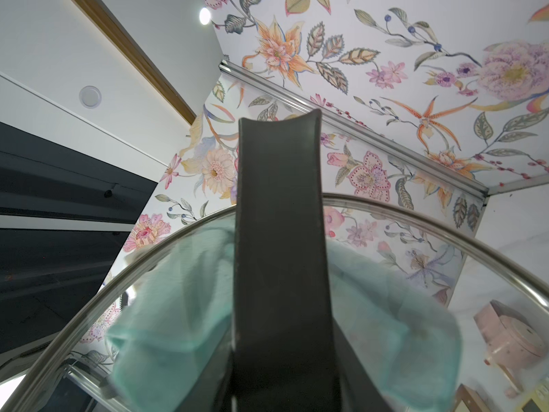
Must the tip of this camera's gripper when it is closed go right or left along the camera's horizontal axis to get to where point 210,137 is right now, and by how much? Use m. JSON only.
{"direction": "left", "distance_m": 0.231}

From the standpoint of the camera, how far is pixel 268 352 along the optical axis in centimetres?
7.2

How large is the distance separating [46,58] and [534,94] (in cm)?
200.5

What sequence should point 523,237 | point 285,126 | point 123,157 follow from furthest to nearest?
1. point 123,157
2. point 523,237
3. point 285,126

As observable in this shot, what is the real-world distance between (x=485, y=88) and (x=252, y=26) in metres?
0.56

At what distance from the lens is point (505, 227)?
0.53 metres

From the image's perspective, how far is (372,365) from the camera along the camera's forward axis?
0.15 m

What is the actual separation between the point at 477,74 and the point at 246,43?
581mm

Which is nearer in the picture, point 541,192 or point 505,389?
point 505,389

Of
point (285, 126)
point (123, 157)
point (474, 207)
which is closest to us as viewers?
point (285, 126)

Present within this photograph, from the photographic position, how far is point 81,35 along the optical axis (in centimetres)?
134.2

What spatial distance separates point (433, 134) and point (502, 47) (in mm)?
265

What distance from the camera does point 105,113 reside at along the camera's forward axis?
1684mm

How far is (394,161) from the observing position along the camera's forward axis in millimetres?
735

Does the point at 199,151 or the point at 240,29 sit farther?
the point at 199,151

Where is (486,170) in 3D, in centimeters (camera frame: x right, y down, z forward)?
(58.6, -9.3, 61.1)

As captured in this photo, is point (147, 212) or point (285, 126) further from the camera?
point (147, 212)

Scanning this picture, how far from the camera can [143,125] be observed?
2.01 metres

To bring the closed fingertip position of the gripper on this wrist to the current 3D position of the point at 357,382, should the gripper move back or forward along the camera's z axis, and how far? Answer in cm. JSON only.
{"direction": "back", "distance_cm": 3.1}

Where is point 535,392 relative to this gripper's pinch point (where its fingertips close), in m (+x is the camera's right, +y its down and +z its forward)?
(0.391, 0.216, 0.247)

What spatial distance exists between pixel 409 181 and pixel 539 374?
19.35 inches

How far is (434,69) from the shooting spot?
44.2cm

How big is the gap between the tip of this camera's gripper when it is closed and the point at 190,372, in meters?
0.10

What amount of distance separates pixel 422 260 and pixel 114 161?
224.2cm

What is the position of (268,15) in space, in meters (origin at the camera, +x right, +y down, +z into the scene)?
(-0.013, -0.437, 0.551)

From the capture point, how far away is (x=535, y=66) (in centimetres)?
35.1

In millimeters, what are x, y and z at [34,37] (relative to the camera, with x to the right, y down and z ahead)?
(-1226, -805, 1190)
